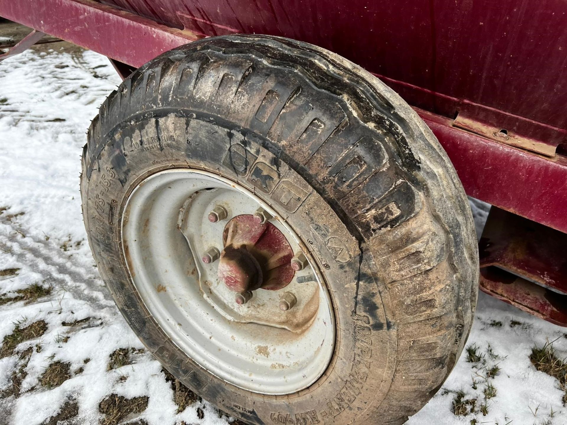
The camera sees the rusted metal panel at (510, 134) at a depth of 1.4 m.
The z-distance from the camera to the spot at (443, 25) is 1.2 m.
In camera coordinates, the spot at (192, 222) has a depth of 1.7 m.
The spot at (538, 112) is at a depth of 1.3 m.
